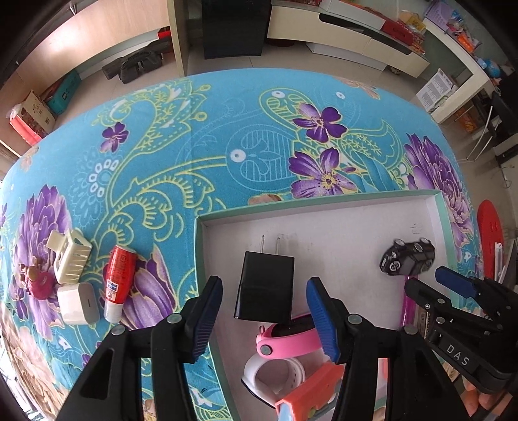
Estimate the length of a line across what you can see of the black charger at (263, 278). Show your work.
Real span ≈ 3.8 cm
Edge pixels: (241, 276), (293, 282)
Span in pixels = sqrt((293 - 241)^2 + (282 - 276)^2) = 52 px
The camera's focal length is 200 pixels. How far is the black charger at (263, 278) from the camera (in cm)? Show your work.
Depth = focal length * real span / span in pixels = 200 * 3.8 / 52 = 14.6 cm
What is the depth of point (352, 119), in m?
0.209
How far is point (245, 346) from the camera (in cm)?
15.0
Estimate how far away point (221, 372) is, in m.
0.124
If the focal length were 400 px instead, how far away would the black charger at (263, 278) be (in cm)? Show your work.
Depth = focal length * real span / span in pixels = 400 * 3.8 / 52 = 29.2 cm
